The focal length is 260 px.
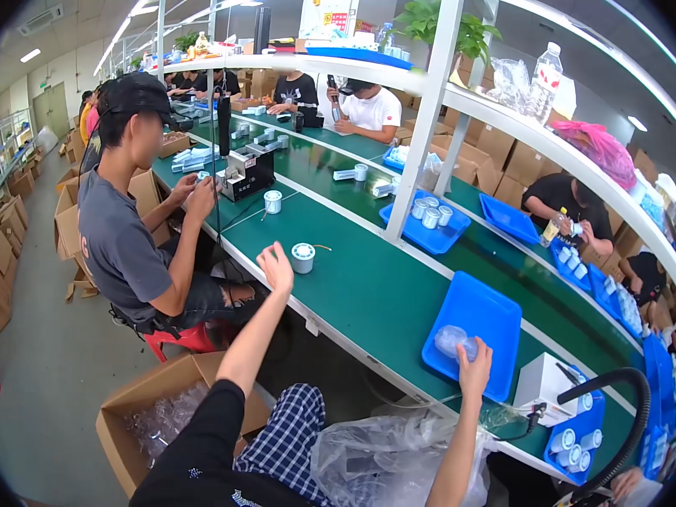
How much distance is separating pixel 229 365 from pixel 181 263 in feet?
1.22

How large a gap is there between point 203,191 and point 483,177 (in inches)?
55.74

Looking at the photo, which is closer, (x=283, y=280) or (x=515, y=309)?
(x=283, y=280)

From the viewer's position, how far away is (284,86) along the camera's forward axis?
1.95 m

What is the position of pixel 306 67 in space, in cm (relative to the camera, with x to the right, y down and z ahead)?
(-10.5, -62.7, 70.6)

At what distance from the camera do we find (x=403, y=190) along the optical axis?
67.5cm

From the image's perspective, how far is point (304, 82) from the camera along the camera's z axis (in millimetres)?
1853

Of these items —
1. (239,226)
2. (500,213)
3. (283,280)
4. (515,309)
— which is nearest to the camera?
(283,280)

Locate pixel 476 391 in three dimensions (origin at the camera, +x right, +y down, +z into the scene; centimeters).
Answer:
(28.2, 27.7, 41.6)

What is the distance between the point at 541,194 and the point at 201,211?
63.75 inches

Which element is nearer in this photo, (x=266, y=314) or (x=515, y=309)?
(x=266, y=314)

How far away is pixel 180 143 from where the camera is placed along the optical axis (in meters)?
1.14

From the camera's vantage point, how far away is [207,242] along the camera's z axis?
4.418 feet

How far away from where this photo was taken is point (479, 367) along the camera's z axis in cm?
44.8

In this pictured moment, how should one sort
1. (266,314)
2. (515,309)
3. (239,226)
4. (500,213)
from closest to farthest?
(266,314) < (515,309) < (239,226) < (500,213)

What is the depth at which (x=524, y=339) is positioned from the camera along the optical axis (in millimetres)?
555

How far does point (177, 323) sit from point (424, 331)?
0.76 metres

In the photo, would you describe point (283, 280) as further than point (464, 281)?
No

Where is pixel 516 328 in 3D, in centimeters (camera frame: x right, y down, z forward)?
(50.3, 20.7, 58.3)

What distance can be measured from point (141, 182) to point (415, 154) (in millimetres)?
961

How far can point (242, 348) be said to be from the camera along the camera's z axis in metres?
0.39

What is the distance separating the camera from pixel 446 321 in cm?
58.1

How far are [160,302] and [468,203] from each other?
126.5 cm
